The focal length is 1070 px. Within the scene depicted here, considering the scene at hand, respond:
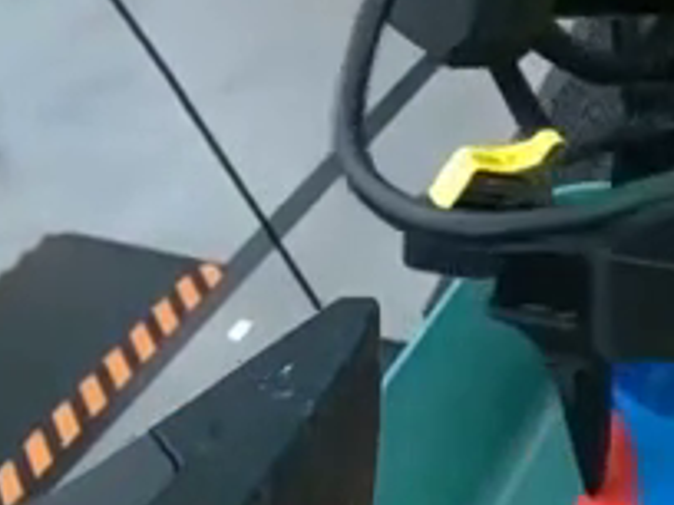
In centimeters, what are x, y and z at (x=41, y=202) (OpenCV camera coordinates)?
(-63.1, -11.2, 243.2)

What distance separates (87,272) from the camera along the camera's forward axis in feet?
7.111

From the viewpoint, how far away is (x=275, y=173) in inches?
88.32

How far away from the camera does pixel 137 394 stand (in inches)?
72.92

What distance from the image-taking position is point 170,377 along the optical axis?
1.864 m

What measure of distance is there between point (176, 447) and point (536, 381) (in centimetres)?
38.0

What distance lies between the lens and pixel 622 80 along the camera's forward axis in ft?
0.838

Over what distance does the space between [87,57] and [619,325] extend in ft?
9.390

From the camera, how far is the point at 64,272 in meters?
2.191

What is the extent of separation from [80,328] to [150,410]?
0.997 ft

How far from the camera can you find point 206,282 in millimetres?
2029

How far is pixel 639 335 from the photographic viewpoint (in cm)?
24.2

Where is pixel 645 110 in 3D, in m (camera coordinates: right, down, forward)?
(0.078, -0.036, 0.260)

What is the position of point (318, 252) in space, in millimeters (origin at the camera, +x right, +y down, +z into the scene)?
(-27, -2, 2004)

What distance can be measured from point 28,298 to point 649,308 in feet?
6.649

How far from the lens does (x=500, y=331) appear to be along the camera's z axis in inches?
16.67
